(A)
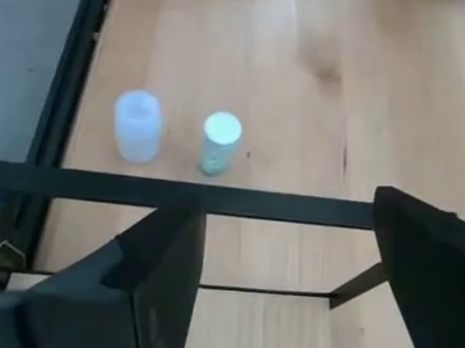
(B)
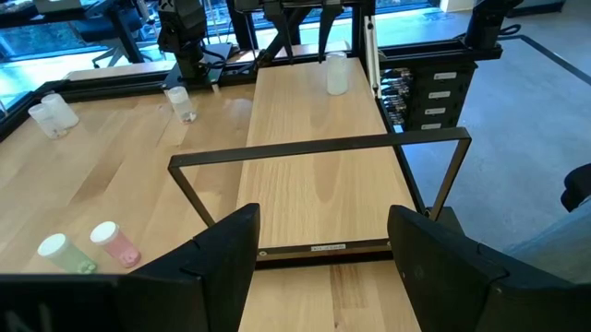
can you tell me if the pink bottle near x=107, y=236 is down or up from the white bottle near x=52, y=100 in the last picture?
down
